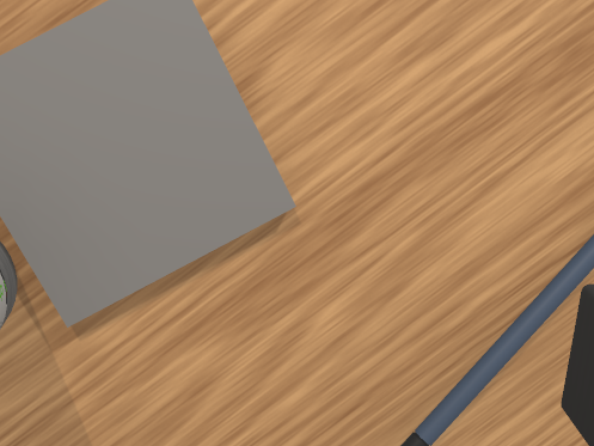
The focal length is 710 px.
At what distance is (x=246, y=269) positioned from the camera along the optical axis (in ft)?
0.745

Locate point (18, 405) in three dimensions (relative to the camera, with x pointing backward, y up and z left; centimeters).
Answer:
(-22.1, -5.8, 8.8)

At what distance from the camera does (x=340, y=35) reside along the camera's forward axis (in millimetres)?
219

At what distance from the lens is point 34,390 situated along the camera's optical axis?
0.726 feet

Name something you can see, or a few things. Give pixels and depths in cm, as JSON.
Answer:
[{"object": "tile", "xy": [115, 146], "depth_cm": 20.5}, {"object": "pen", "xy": [534, 315], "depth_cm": 24.2}]

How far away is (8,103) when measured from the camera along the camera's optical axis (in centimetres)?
19.7

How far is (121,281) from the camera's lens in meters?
0.213

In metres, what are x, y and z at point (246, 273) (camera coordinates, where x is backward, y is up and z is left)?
(-0.227, -0.016, 0.016)

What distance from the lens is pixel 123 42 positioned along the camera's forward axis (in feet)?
0.656

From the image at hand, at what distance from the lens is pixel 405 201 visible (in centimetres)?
23.3

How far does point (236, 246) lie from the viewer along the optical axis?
0.738ft
